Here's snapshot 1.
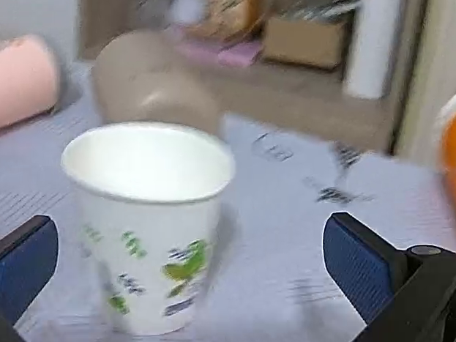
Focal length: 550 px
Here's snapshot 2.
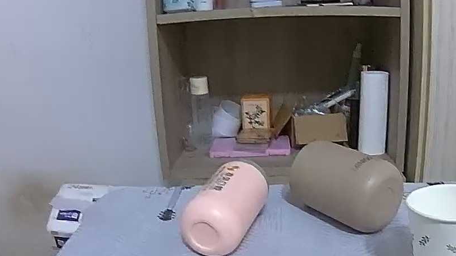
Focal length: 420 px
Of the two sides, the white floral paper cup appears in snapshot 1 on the left.
